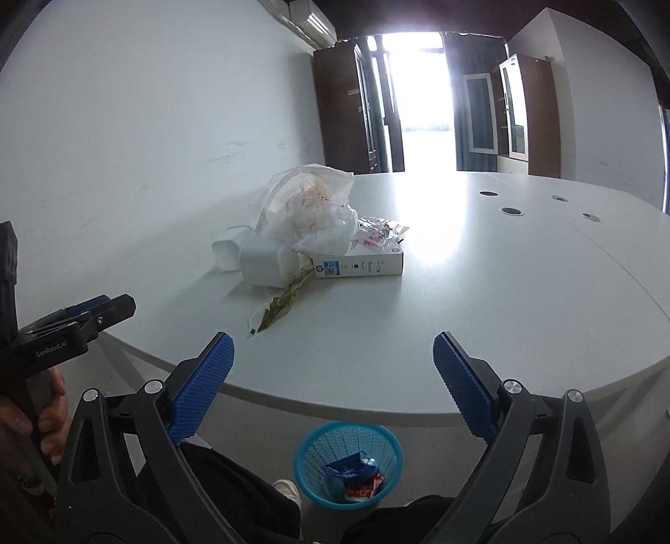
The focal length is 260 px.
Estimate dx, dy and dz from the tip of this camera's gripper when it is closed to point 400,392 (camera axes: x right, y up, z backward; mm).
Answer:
(50, -60, -44)

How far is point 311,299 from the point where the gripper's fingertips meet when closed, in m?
0.179

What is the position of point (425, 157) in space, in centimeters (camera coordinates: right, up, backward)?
(128.0, 150.3, -320.4)

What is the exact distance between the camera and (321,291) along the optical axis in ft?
1.040

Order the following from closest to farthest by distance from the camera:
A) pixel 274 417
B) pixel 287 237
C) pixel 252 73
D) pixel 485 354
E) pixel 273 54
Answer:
pixel 485 354 < pixel 287 237 < pixel 274 417 < pixel 252 73 < pixel 273 54

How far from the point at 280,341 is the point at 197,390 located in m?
0.174

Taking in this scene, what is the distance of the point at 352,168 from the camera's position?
2.457 metres

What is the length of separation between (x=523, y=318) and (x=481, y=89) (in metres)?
3.353

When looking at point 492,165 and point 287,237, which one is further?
point 492,165

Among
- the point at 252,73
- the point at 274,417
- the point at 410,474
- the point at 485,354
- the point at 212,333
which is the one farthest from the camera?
the point at 252,73

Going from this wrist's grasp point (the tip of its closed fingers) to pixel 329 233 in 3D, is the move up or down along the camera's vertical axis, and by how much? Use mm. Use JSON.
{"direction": "up", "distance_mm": 74}

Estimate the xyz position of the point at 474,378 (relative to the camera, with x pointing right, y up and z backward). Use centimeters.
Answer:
(4.9, -4.0, -7.4)

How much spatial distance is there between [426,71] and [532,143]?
1850 mm

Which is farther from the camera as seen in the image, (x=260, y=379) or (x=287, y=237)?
(x=287, y=237)

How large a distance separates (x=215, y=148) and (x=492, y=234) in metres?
1.156

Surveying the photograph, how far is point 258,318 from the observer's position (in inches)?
11.17

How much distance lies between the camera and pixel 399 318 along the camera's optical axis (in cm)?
25.2

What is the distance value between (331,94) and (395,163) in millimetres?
1481

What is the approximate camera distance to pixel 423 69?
8.385 ft

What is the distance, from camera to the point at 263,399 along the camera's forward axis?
0.190 metres

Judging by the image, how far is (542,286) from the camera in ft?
0.807

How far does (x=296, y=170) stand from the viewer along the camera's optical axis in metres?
0.343

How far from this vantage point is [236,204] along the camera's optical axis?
0.981 m

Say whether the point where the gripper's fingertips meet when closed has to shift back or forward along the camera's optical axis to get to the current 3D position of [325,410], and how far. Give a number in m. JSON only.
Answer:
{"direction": "forward", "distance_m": 0.044}

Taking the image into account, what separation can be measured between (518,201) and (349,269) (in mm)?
598

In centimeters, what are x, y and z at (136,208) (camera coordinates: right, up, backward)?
(-66.7, 19.3, -66.9)
